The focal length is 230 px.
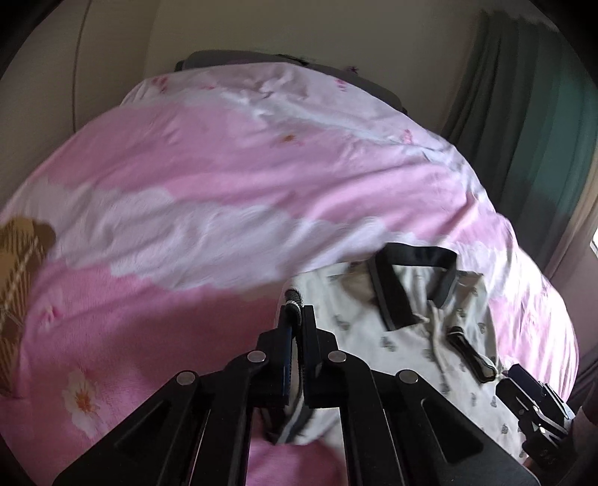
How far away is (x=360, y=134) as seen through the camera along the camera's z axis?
1.528ft

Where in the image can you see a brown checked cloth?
[19, 269]

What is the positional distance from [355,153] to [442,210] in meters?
0.22

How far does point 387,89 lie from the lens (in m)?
1.46

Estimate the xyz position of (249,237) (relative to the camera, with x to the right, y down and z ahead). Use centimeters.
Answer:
(-5.3, -1.8, 26.2)

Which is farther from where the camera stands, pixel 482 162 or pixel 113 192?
pixel 482 162

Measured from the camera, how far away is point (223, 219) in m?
0.26

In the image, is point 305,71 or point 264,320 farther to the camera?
point 305,71

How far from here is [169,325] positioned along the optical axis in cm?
17.3

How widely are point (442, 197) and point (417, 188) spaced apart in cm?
8.5

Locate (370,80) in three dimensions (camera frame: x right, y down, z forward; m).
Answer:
(0.662, -1.511, 1.513)

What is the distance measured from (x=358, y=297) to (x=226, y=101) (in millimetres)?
478

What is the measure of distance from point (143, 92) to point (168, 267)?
2.434 ft

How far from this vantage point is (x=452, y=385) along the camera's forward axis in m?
0.19

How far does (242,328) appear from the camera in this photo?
197 mm

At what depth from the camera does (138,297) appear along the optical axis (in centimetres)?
17.9

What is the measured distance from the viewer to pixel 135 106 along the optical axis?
371 mm

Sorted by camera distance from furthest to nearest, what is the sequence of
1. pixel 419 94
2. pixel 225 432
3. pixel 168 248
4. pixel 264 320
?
1. pixel 419 94
2. pixel 168 248
3. pixel 264 320
4. pixel 225 432
